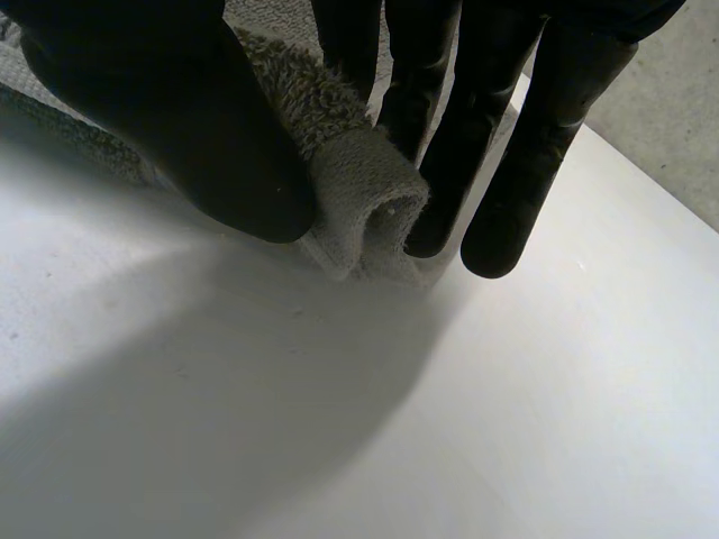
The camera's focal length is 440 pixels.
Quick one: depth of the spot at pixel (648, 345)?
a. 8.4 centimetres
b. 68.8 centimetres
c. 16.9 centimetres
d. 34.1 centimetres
d. 34.1 centimetres

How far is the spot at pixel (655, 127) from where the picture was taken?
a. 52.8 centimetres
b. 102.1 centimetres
a. 52.8 centimetres

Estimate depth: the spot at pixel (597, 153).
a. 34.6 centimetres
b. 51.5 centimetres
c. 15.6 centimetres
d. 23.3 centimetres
b. 51.5 centimetres

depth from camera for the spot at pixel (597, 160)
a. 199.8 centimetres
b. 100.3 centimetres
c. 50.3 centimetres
c. 50.3 centimetres

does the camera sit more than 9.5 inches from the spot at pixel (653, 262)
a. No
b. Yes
b. Yes

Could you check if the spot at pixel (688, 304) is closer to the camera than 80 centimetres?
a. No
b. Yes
b. Yes

